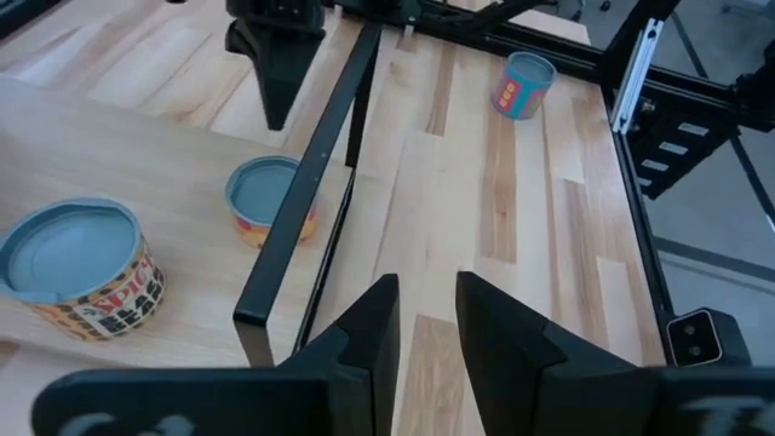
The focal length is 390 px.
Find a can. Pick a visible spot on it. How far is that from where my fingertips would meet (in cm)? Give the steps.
Where the fingertips would meet: pixel (427, 290), depth: about 11.0 cm
Can: pixel (81, 273), depth: about 20.4 cm
Ahead = object depth - fingertip depth = 20.4 - 11.0 = 9.4 cm
Right of the fingertips: about -17.3 cm
Down from the fingertips: about 0.8 cm
Straight-line distance = sqrt(ahead^2 + right^2 + down^2) = sqrt(9.4^2 + (-17.3)^2 + 0.8^2) = 19.7 cm
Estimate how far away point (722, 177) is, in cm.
182.7
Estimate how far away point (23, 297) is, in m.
0.19
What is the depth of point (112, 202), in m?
0.22
